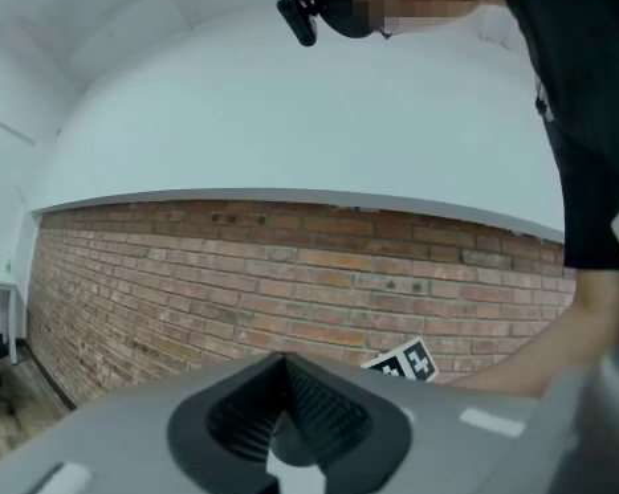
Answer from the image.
Tell me how far into the scene the brick wall at (259,277) sits, measured from the camera. [millimetres] Format: JSON
Answer:
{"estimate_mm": 631}
Measure the straight-line distance from the brick wall at (259,277) to the spot at pixel (219,310). [millimetres] Format: JSON
Answer:
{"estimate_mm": 182}
Find the depth of the spot at pixel (435,229). [millimetres] Format: JSON
Answer:
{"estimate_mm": 616}
Compute the depth of the spot at pixel (285,102) in camera coordinates. [millimetres] Format: JSON
Answer:
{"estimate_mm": 622}
I need to know if the spot at pixel (219,310) is closer than 1100 mm to the camera. Format: JSON
Answer:
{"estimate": true}
Is the spot at pixel (395,211) more distant from the camera than 290 mm? Format: JSON
Answer:
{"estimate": true}
Determine the distance from the spot at pixel (241,134) to the spot at pixel (285,102). [millimetres] Format: JSON
Answer:
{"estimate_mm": 194}
What's the distance to the spot at pixel (101,307) from the camera position? [millimetres] Format: JSON
Answer:
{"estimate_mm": 655}
